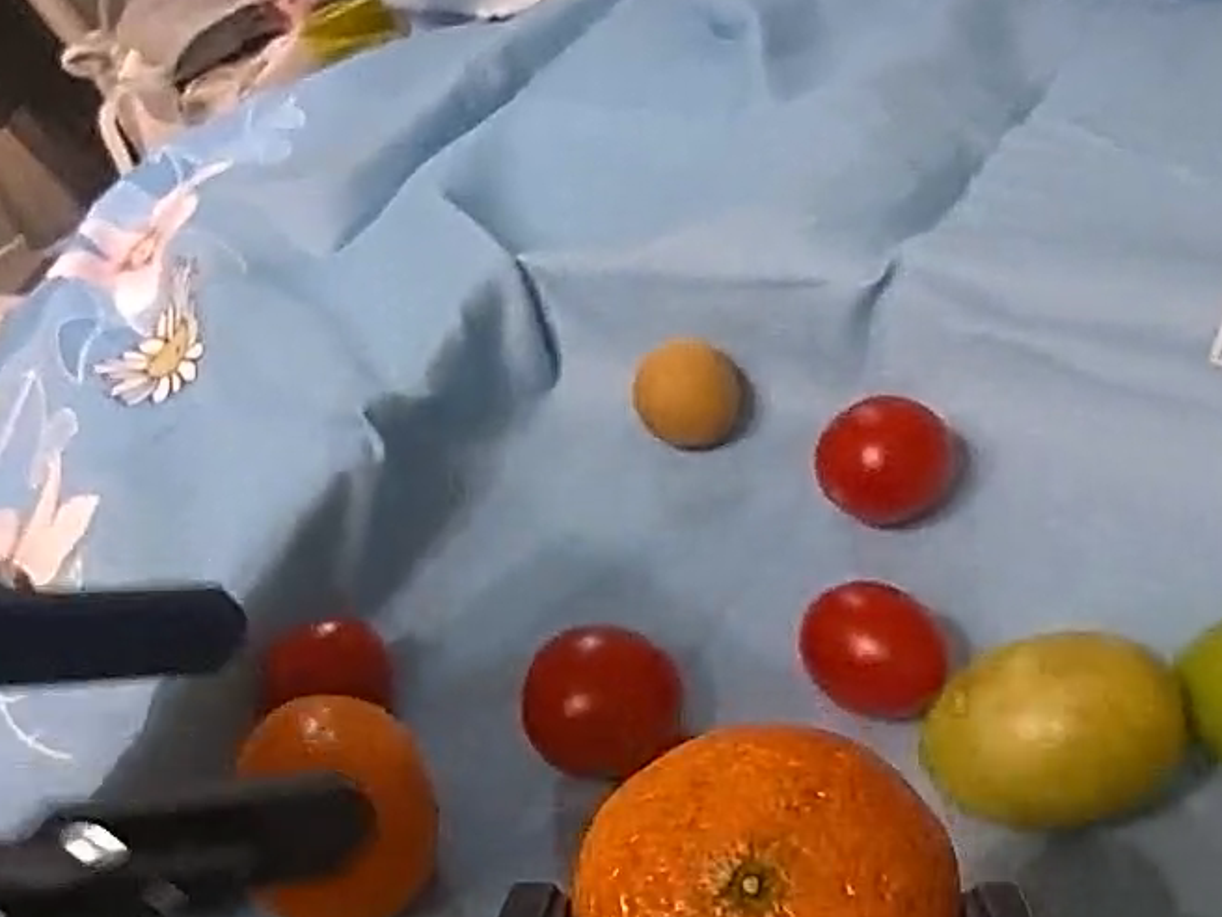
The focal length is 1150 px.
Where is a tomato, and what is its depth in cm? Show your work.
Pixel: (870, 645)
Endpoints: (827, 697), (919, 604)
Size in pixels = sqrt((919 - 827)^2 + (697 - 604)^2) = 131 px
True size ≈ 2.5 cm
Distance = focal length * true size / size in pixels = 1150 * 2.5 / 131 = 21.9 cm
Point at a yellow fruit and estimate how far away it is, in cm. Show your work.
Pixel: (684, 384)
Endpoints: (648, 352), (731, 435)
Size in pixels = sqrt((731 - 648)^2 + (435 - 352)^2) = 117 px
True size ≈ 3.0 cm
Distance = focal length * true size / size in pixels = 1150 * 3.0 / 117 = 29.5 cm
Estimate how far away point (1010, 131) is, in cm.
34.0
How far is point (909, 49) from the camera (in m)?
0.356
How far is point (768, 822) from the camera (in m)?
0.110
